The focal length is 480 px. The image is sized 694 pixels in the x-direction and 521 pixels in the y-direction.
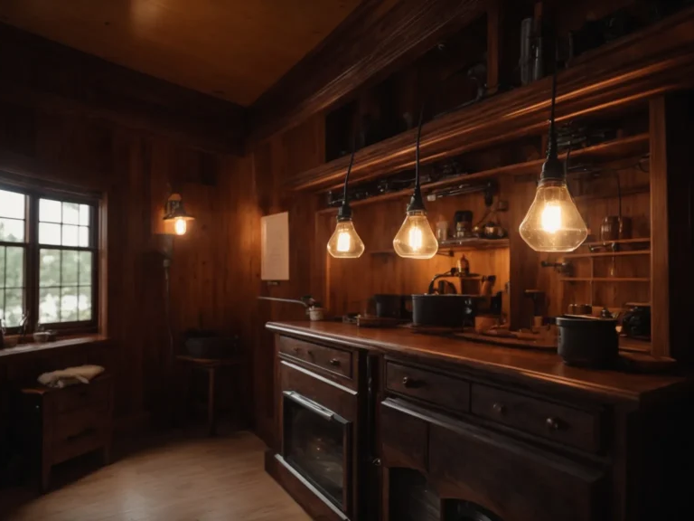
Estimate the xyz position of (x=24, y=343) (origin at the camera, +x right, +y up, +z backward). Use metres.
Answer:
(-2.35, -0.60, -3.33)

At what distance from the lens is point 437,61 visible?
305cm

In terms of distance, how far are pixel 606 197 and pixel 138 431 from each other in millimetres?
3821

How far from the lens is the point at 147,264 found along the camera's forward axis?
411 centimetres

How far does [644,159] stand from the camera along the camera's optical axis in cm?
222

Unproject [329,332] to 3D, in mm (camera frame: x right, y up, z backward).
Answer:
(-99, -385, -2589)

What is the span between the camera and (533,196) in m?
2.61

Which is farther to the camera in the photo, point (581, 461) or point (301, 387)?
point (301, 387)

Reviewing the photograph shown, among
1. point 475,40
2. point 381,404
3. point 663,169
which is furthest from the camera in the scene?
point 475,40

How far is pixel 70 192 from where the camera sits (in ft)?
12.0

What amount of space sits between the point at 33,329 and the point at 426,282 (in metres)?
2.95

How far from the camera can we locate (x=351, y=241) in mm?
2600

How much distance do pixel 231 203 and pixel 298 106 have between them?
4.55 feet

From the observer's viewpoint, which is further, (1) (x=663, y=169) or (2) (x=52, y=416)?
(2) (x=52, y=416)

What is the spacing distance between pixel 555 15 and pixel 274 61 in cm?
183

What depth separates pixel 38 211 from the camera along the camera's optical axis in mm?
3501

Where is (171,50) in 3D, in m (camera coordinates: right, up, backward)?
(-1.20, 1.43, -3.18)

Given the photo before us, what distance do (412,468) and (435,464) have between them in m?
0.17

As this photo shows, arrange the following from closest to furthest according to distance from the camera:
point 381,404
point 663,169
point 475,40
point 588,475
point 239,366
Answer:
point 588,475 → point 663,169 → point 381,404 → point 475,40 → point 239,366

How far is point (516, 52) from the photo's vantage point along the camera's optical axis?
2.30 metres

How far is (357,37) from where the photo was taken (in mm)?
2865

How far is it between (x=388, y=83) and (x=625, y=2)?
153 centimetres

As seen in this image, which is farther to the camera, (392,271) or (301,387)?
(392,271)
